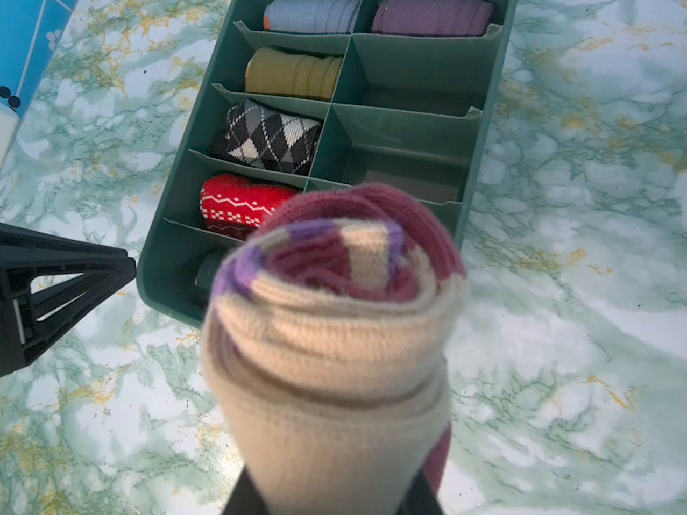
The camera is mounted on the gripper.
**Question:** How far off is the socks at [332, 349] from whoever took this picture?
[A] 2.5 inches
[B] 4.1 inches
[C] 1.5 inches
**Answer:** A

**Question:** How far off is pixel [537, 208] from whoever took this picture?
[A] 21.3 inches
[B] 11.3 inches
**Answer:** B

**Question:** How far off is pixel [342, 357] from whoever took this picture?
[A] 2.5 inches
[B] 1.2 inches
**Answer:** A

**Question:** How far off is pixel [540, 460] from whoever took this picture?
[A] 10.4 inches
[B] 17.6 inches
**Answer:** A

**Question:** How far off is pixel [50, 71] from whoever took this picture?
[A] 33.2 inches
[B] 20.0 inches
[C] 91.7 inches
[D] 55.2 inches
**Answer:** B

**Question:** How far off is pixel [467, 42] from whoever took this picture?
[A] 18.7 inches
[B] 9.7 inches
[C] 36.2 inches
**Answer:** B

